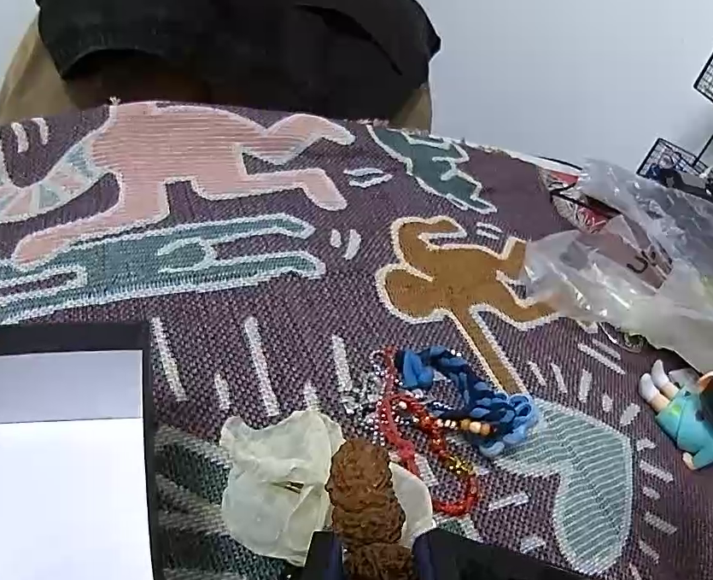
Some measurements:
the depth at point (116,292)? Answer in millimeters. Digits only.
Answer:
260
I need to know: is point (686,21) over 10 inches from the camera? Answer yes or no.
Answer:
yes
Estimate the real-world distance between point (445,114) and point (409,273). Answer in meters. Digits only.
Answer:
1.083
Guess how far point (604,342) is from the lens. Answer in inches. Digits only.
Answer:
14.1
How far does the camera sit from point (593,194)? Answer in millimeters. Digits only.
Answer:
408
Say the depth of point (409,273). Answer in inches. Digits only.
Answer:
13.5
